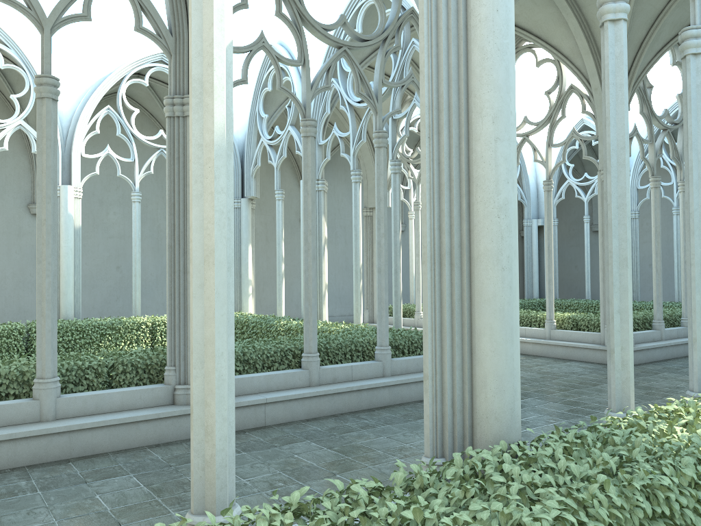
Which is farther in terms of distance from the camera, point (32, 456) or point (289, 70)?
point (289, 70)

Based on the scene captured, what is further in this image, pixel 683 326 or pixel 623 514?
pixel 683 326

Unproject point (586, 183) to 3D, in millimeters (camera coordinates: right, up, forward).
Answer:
(8875, 2975, 22845)

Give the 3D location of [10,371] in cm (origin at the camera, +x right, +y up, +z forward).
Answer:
(-376, -120, 671)

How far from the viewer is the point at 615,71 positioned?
15.4ft

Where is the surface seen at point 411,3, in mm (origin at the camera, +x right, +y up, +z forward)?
(1098, 4645, 10882)

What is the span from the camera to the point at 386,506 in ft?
8.55

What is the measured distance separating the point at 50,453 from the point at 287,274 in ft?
54.2

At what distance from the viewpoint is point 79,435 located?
637cm

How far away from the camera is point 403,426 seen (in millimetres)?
7521

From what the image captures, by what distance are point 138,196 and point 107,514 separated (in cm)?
1171

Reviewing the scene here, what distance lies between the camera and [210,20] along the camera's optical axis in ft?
9.03

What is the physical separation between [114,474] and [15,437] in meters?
1.13

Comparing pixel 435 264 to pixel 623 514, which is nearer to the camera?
pixel 623 514

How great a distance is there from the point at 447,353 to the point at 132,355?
17.3ft

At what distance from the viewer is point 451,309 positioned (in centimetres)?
355

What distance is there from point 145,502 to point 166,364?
2790 millimetres

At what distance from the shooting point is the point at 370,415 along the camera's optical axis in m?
8.13

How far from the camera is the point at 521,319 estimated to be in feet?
50.1

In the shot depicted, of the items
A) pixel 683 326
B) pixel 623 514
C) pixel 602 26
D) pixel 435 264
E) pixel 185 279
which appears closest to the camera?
pixel 623 514

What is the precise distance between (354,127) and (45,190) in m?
7.28

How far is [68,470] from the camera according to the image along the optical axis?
5925 millimetres

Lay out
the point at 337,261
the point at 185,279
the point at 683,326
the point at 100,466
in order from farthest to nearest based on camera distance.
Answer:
the point at 337,261 → the point at 683,326 → the point at 185,279 → the point at 100,466
